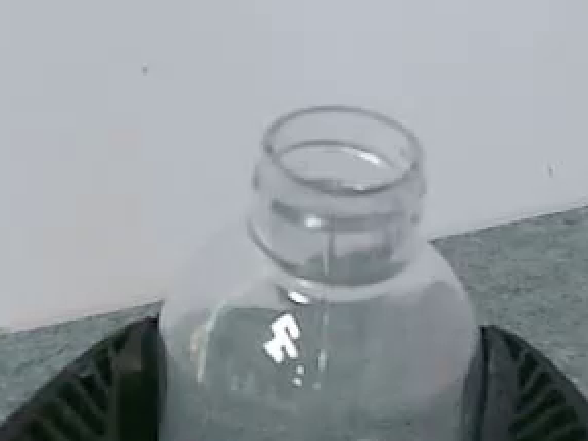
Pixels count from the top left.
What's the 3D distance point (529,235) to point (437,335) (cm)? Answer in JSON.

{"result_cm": 47.4}

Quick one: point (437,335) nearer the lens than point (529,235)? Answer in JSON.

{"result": true}

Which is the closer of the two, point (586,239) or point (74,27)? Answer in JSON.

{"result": "point (74,27)"}

